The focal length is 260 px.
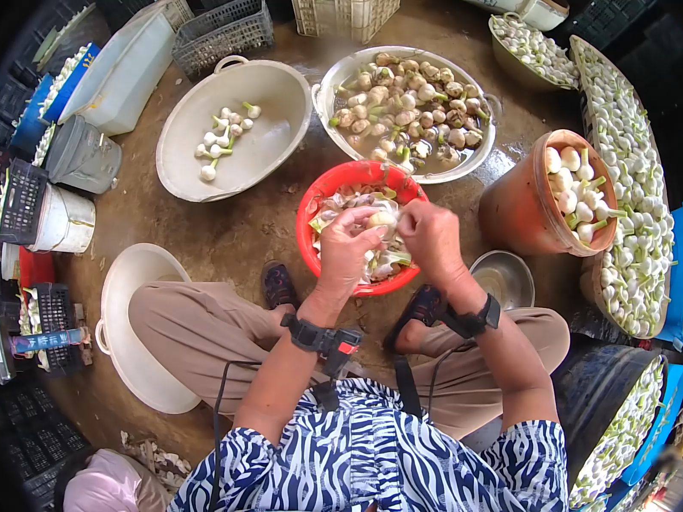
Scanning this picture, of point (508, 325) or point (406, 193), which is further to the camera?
point (406, 193)

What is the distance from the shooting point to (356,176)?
0.566m

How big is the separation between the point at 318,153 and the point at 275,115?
0.743ft

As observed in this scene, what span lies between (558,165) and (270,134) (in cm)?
87.3

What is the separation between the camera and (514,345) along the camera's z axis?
0.283 metres

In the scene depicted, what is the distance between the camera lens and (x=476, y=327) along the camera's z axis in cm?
30.8

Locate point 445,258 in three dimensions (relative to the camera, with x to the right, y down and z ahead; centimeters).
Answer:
(12.8, 0.2, 30.3)

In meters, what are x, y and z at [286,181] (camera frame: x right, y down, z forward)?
(-0.178, -0.238, 0.803)

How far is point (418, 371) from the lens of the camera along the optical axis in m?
0.460

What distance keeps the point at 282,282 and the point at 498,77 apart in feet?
4.063

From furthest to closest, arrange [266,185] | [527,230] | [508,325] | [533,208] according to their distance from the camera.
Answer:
1. [266,185]
2. [527,230]
3. [533,208]
4. [508,325]

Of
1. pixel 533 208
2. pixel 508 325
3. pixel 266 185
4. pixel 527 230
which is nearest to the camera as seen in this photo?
pixel 508 325

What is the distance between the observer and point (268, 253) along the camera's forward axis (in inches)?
30.28

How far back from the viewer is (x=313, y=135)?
0.803 metres

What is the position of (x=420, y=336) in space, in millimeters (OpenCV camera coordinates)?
(194, 198, 604)

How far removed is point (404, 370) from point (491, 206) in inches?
20.87

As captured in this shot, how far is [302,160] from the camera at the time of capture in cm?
80.8

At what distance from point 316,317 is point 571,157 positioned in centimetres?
72.8

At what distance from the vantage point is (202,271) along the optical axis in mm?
769

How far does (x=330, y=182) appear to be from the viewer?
554 mm

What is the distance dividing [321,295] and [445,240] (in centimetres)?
17.0

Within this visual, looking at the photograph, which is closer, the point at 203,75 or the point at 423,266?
the point at 423,266
